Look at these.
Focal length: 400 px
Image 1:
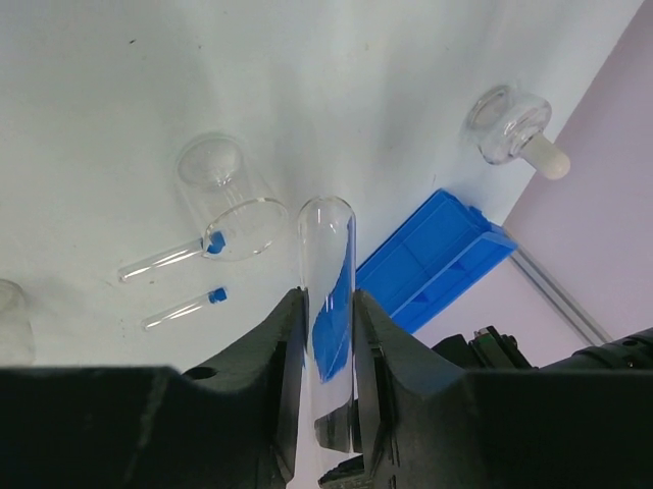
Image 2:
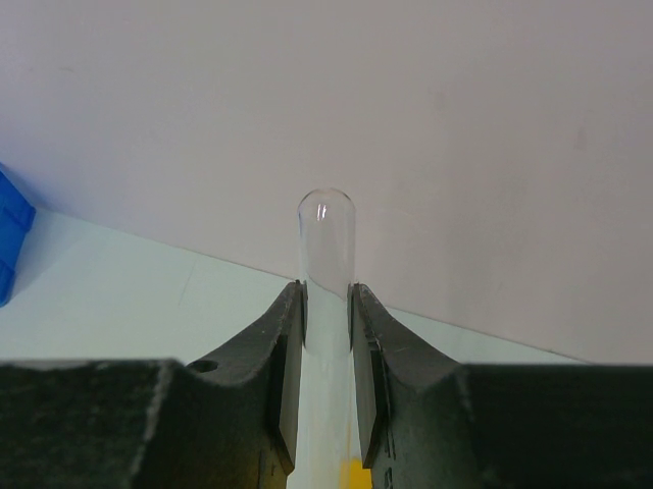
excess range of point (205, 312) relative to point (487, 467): 39.4 cm
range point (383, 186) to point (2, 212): 50.6 cm
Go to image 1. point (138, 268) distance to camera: 33.8 cm
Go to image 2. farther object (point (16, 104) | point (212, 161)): point (16, 104)
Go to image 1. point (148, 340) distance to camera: 43.4 cm
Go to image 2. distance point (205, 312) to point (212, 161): 16.7 cm
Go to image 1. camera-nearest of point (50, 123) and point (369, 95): point (50, 123)
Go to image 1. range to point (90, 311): 34.6 cm
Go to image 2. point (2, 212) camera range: 50.5 cm
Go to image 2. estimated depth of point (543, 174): 23.4 cm
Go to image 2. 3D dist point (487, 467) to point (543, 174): 24.1 cm
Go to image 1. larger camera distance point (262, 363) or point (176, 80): point (176, 80)
